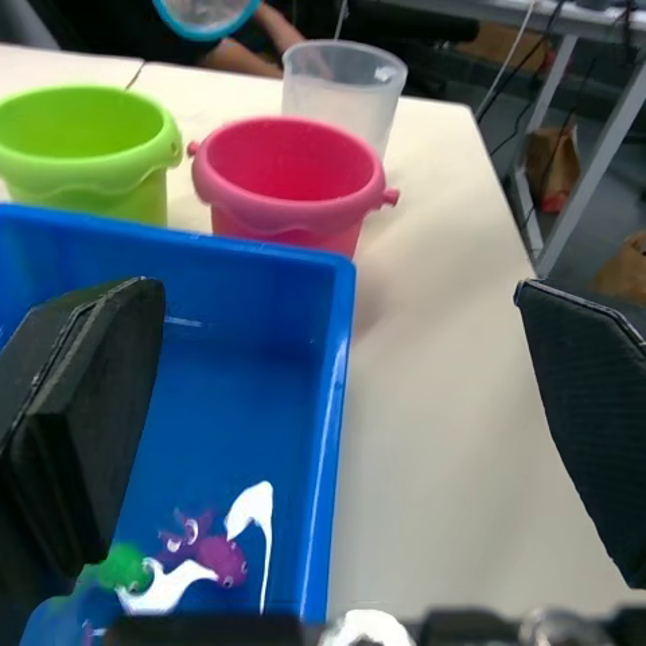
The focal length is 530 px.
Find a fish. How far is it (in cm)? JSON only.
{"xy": [220, 555], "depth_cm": 19.2}
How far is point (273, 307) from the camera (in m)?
0.27
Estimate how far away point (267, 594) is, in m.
0.19
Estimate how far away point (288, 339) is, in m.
0.28
